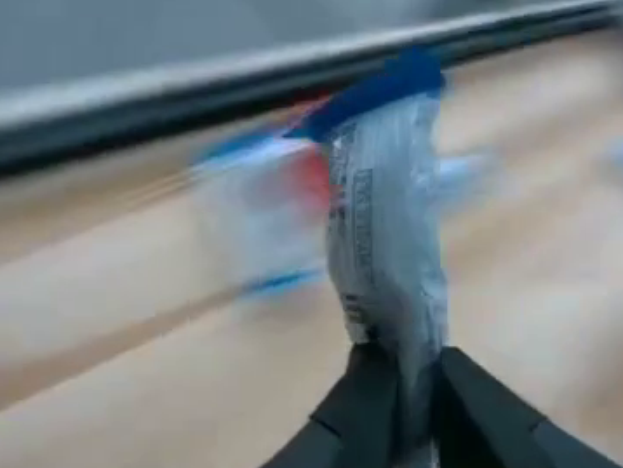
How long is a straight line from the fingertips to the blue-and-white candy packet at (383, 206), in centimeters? Approximately 3.4 centimeters.
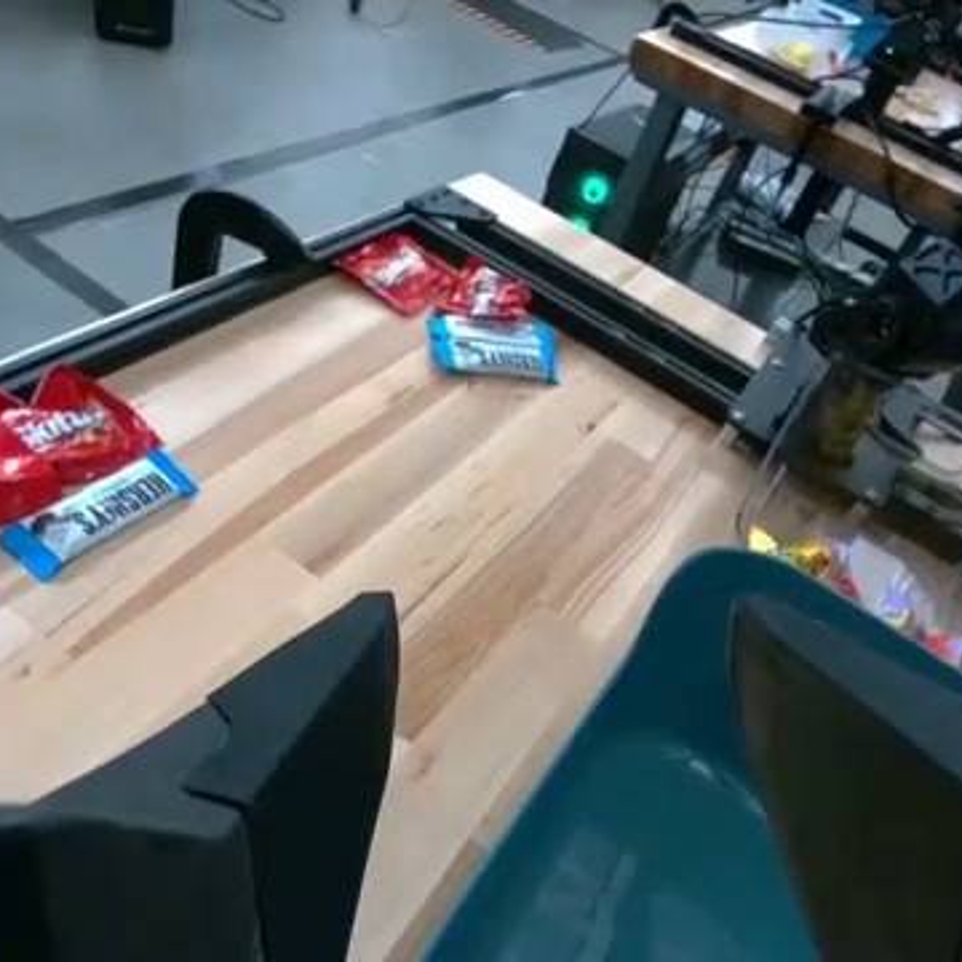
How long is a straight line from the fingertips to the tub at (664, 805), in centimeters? Approximately 32.8 centimeters.
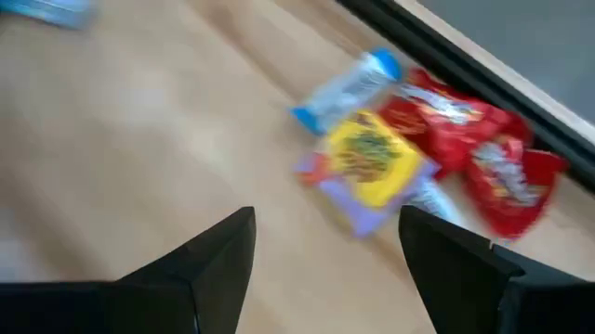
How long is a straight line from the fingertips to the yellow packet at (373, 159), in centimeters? Approximately 13.2 centimeters.
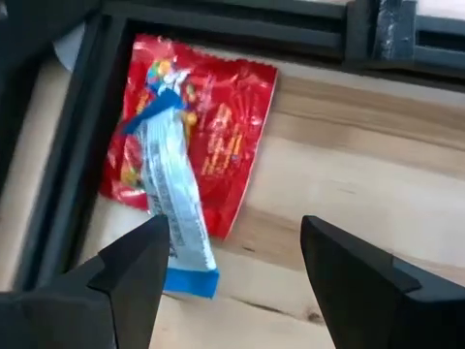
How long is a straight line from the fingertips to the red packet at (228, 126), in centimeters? Approximately 5.5 centimeters.
